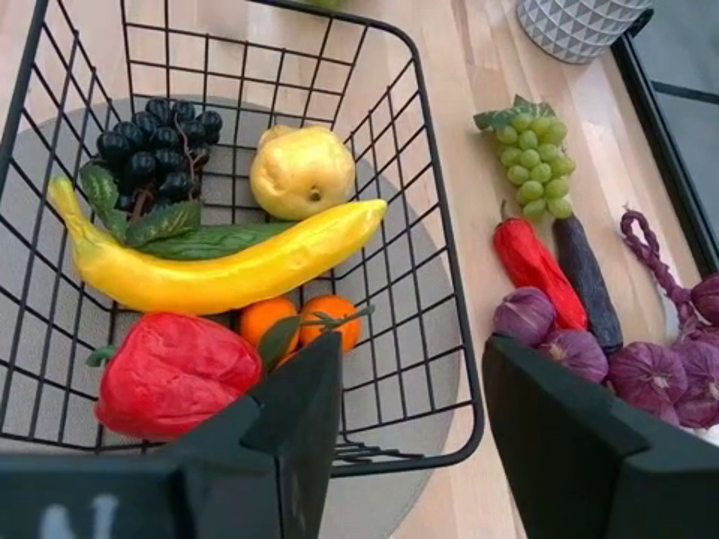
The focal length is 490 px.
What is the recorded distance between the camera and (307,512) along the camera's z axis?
0.072 m

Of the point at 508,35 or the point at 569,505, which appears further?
the point at 508,35

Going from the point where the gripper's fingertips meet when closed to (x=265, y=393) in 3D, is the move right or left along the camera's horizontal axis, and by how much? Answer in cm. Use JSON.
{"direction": "left", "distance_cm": 2.7}

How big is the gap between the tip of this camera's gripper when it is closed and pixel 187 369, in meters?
0.183

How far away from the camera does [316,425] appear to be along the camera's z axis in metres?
0.075

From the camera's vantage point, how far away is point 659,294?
48.5cm

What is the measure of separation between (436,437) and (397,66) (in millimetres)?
366

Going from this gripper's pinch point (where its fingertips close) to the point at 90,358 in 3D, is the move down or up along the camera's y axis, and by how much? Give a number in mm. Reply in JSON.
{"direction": "down", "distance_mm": 36}

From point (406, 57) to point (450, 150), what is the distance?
0.121 m

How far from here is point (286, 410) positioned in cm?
6.7

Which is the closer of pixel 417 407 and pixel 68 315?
pixel 68 315

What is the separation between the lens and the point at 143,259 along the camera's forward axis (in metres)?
0.265

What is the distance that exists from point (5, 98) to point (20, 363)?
0.206 metres

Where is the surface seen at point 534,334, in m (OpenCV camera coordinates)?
(0.134, 0.050, 0.369)

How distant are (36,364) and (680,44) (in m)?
3.228

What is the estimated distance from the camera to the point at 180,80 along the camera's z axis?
413 millimetres

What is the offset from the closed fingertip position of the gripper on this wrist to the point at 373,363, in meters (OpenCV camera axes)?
(-0.002, 0.050, 0.246)

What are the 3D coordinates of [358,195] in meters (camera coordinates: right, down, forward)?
(-0.001, -0.064, 0.417)

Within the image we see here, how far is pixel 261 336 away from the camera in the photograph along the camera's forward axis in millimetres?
292

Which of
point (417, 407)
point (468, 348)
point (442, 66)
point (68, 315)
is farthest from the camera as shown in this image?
point (442, 66)

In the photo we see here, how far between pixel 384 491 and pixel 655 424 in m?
0.294

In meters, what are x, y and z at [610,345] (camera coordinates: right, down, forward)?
(0.206, 0.062, 0.393)

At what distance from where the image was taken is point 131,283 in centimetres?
26.3

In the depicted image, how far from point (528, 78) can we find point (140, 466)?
24.33 inches

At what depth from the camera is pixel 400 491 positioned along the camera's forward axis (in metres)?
0.331

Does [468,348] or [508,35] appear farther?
[508,35]

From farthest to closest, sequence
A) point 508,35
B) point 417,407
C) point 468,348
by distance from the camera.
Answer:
point 508,35
point 417,407
point 468,348
